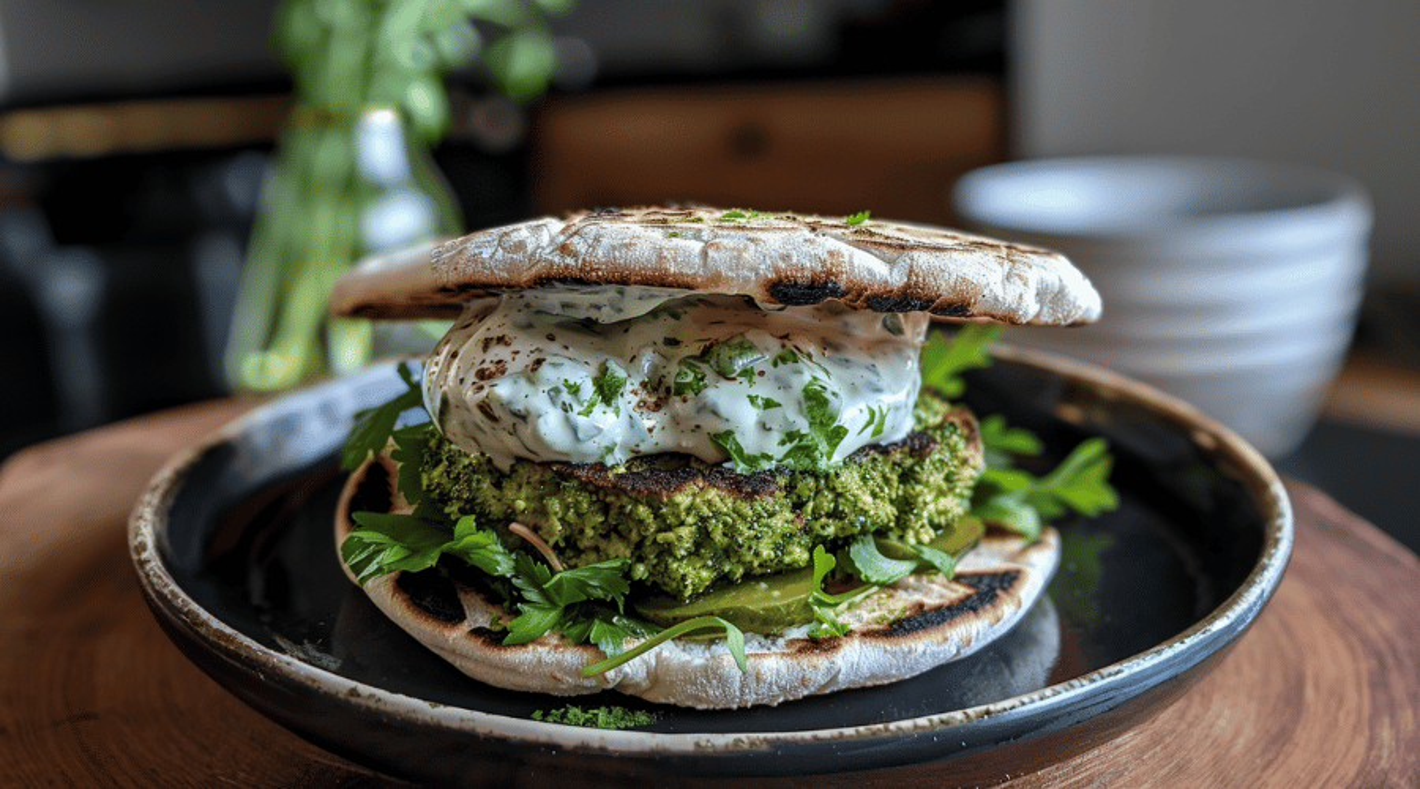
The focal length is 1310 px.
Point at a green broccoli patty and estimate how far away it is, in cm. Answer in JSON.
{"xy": [721, 505], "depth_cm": 24.4}
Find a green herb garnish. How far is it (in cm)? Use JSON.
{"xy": [418, 546], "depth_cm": 25.7}
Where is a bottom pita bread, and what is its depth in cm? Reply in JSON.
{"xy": [707, 666], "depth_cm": 23.0}
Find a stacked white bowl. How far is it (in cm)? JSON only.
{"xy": [1196, 273], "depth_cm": 37.0}
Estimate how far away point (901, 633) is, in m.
0.241
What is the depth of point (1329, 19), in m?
0.545
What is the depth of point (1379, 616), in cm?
27.5
